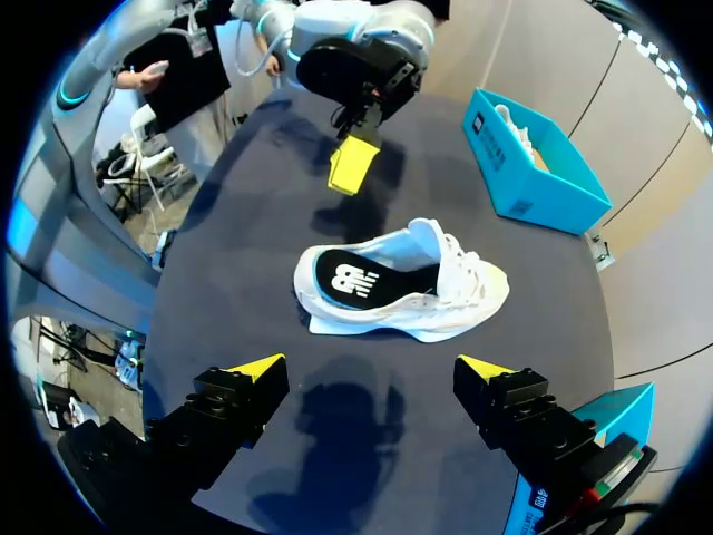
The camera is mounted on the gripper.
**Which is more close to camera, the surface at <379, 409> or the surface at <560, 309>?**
The surface at <379, 409>

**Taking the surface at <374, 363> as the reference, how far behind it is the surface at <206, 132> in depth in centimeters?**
37.8 cm

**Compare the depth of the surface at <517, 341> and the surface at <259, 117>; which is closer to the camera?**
The surface at <517, 341>

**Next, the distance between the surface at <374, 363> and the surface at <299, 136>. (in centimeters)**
51.8 cm

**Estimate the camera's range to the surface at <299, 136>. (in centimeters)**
47.7 cm

